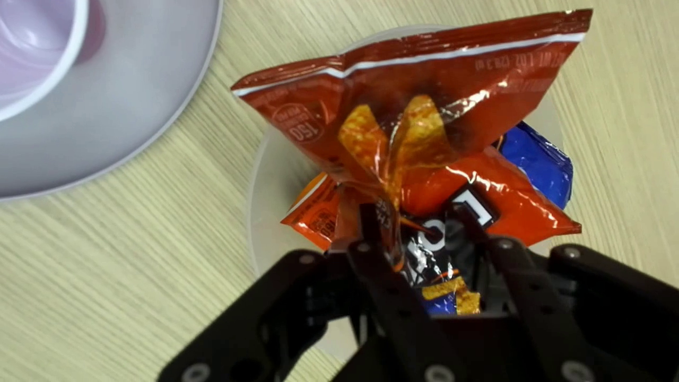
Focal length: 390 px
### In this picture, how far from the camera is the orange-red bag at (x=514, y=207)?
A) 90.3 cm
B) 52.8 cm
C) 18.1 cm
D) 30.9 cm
C

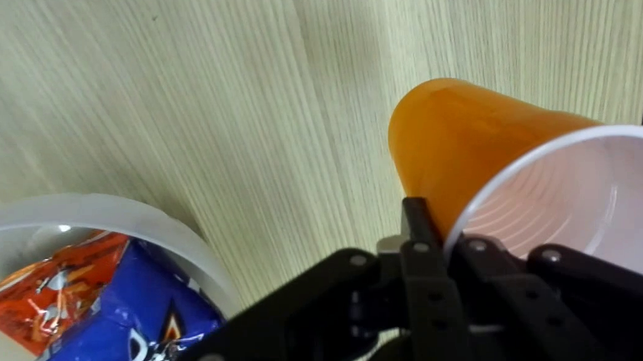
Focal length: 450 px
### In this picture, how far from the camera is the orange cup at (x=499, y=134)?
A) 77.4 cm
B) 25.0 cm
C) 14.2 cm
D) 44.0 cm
C

